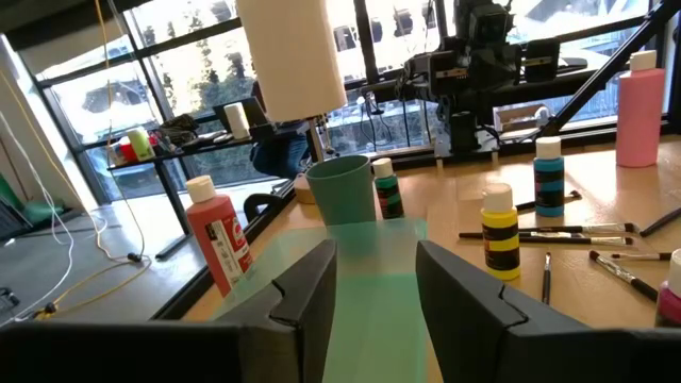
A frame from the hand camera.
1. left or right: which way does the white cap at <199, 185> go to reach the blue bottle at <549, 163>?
right
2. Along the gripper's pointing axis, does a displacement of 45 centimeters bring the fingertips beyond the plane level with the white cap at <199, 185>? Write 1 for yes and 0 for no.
1
